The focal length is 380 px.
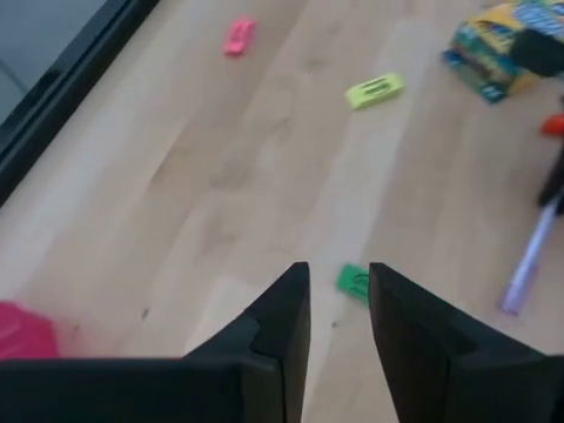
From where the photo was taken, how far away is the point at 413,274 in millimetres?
269

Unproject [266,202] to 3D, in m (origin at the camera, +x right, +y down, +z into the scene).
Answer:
(-0.012, -0.007, 0.309)

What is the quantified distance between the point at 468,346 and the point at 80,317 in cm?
29.6

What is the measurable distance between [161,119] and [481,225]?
29.0 centimetres

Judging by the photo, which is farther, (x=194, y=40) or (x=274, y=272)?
(x=194, y=40)

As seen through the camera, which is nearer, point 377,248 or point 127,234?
point 377,248

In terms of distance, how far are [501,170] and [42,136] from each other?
39.7 cm

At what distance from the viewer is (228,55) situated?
0.383 m

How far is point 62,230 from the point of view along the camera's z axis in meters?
0.321

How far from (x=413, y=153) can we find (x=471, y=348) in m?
0.274

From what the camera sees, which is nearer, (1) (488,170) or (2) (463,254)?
(2) (463,254)

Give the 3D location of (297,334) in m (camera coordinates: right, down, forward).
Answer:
(0.003, 0.024, 0.076)

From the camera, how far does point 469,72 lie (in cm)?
33.7

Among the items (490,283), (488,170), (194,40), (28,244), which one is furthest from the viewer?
(194,40)

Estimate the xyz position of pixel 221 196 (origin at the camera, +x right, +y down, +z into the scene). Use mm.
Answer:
(-49, -12, 316)

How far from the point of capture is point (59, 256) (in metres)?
0.312

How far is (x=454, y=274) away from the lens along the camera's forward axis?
10.45 inches

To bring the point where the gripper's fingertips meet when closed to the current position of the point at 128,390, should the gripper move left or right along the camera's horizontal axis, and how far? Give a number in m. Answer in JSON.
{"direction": "left", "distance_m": 0.032}

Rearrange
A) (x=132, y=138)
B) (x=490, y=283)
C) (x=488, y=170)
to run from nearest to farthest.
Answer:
(x=490, y=283) < (x=488, y=170) < (x=132, y=138)

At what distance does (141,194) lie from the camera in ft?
1.072

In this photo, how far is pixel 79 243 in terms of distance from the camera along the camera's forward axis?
31.4cm

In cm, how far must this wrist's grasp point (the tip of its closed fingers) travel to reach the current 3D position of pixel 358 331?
16.6

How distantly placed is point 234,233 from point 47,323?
0.479 feet

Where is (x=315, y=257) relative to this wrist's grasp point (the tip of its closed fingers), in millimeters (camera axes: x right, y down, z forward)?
(8, 15, 175)

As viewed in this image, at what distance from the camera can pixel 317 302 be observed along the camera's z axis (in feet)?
0.885

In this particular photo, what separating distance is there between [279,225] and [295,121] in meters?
0.100

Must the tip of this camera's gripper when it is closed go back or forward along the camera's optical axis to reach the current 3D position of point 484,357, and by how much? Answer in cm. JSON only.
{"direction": "back", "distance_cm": 5.4}
